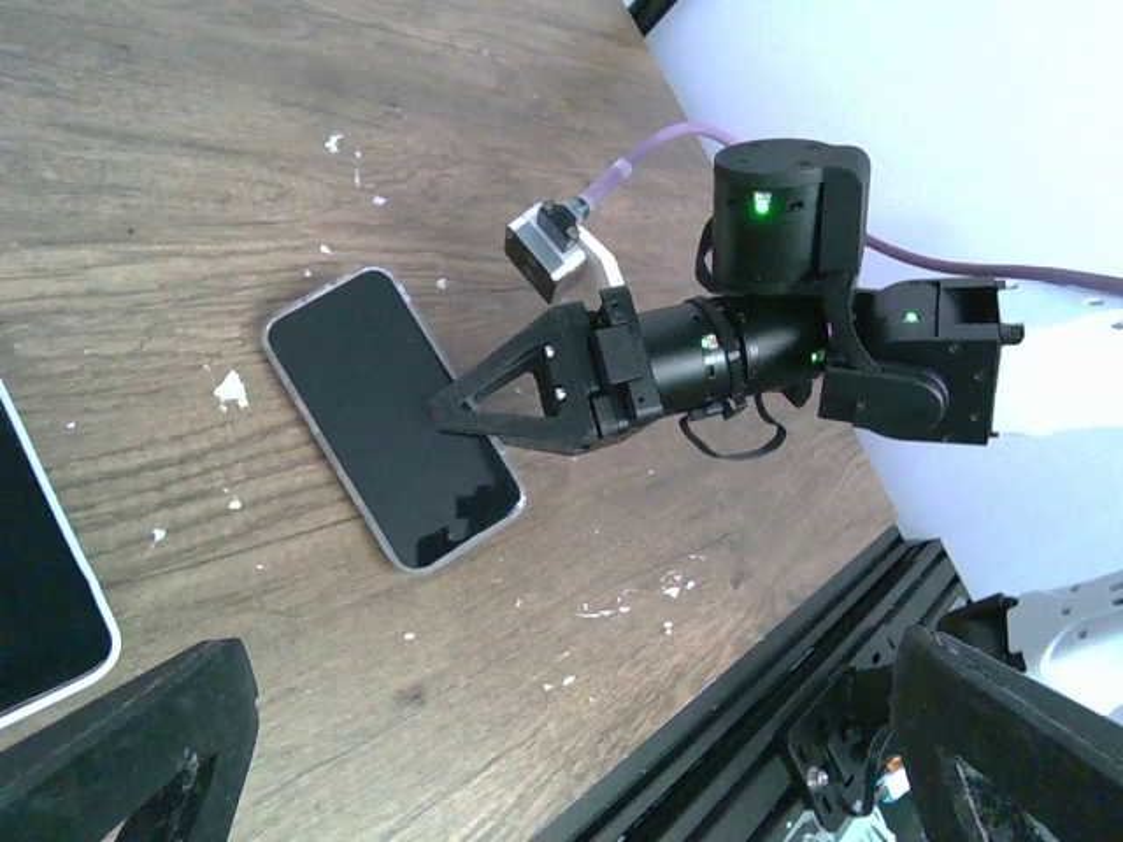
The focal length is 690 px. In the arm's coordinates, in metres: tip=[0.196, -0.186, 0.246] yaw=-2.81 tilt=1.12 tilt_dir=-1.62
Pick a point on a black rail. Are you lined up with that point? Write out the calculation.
Black rail: at (753, 700)
Going straight down, the gripper lands at: (186, 788)
Error right in the image ≈ 0.343 m
Error up in the image ≈ 0.068 m
Image right, in the arm's axes = (cos(yaw), sin(yaw)) = (cos(-2.81), sin(-2.81)) = (-0.946, -0.326)
Image up, in the arm's axes = (-sin(yaw), cos(yaw)) = (0.326, -0.946)
Move = error right × image right + error up × image up = 0.343 × (-0.946, -0.326) + 0.068 × (0.326, -0.946) = (-0.302, -0.176) m
Target = tip + move = (0.196, -0.186) + (-0.302, -0.176) = (-0.106, -0.362) m
Length of the move = √((-0.302)² + (-0.176)²) = 0.350 m
Lined up (within 0.02 m)? 0.350 ≥ 0.02, so no
